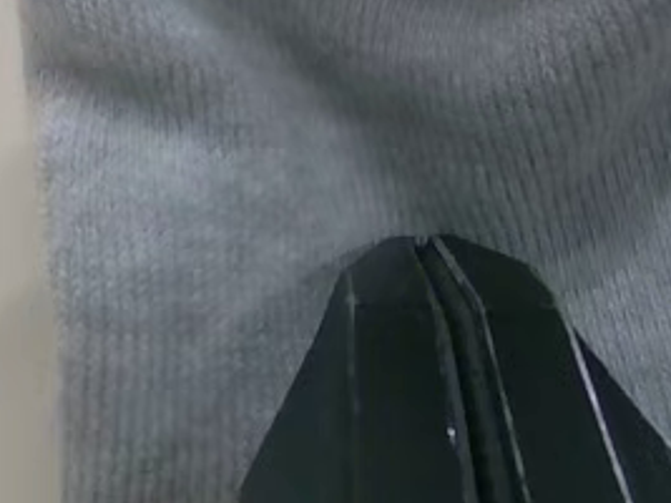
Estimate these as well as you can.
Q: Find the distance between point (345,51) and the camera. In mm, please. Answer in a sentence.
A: Its depth is about 98 mm.
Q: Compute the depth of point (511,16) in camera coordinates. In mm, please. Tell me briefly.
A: 95 mm.
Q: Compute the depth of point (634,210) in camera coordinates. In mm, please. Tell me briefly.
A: Around 100 mm.
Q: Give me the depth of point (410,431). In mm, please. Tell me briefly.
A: 68 mm from the camera.
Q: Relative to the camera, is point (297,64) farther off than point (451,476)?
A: yes
